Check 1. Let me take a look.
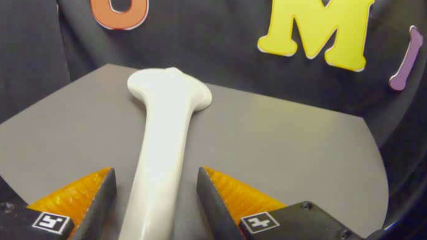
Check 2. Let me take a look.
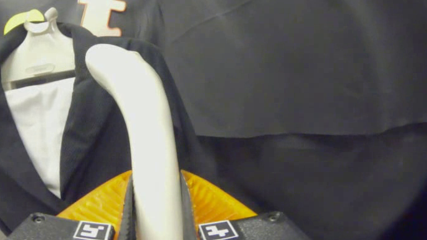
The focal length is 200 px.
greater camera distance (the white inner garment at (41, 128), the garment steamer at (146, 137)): white inner garment
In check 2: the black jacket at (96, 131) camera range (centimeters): 23.8
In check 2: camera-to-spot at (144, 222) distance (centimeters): 9.7
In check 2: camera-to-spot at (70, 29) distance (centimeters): 22.6
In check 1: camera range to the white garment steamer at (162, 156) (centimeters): 15.4
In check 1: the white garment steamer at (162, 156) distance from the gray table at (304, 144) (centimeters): 18.6
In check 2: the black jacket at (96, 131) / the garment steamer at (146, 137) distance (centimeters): 16.8
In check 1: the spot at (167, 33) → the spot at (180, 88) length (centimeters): 42.2
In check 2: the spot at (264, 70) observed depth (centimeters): 46.0
